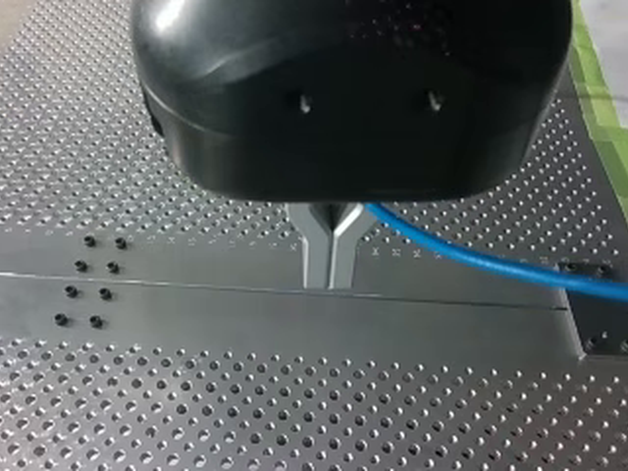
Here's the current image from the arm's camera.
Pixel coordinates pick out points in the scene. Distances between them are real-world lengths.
Measured point to point, the point at column 254, row 244 and the point at column 542, row 395 are 11.2 inches apart.
The depth of the point at column 254, row 244 is 22.7 inches.
Seen from the camera, of the point at column 22, row 230 and the point at column 104, row 338 the further one is the point at column 22, row 230.
